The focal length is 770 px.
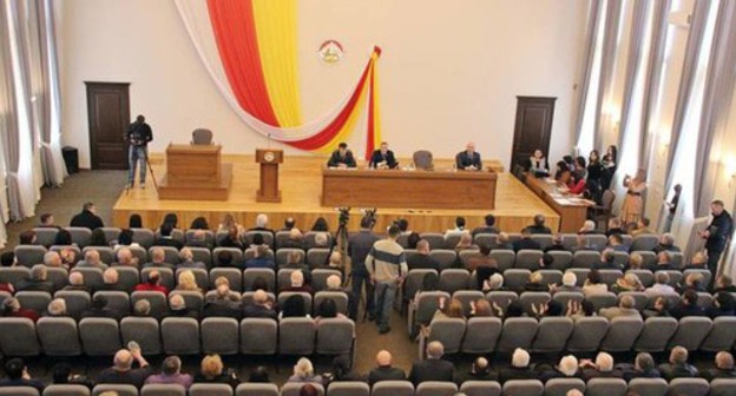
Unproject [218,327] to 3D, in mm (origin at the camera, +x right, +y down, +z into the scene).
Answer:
(-1569, 1359, 8117)

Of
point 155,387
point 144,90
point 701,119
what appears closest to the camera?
point 155,387

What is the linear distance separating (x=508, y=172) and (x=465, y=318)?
949cm

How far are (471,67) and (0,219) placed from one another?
994cm

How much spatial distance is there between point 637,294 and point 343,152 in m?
6.31

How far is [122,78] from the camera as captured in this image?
53.6ft

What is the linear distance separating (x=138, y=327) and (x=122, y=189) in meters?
8.03

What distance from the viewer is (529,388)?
702 centimetres

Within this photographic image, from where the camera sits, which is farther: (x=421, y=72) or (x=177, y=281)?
(x=421, y=72)

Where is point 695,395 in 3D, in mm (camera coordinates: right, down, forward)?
(3049, 1840, 7188)

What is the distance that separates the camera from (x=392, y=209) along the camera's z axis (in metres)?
13.8

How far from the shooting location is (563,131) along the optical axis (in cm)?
1756

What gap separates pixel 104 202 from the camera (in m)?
14.6

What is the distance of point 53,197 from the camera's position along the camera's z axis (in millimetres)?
14844

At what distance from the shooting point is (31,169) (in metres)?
14.0

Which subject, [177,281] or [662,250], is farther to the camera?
[662,250]

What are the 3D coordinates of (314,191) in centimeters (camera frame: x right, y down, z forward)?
(-103, -12, 1479)

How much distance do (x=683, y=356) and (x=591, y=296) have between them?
5.68 ft

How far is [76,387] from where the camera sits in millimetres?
6426

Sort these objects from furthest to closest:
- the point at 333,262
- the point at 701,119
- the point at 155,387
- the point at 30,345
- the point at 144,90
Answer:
1. the point at 144,90
2. the point at 701,119
3. the point at 333,262
4. the point at 30,345
5. the point at 155,387

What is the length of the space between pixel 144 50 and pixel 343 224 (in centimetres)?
702

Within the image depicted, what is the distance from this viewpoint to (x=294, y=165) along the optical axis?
16656mm
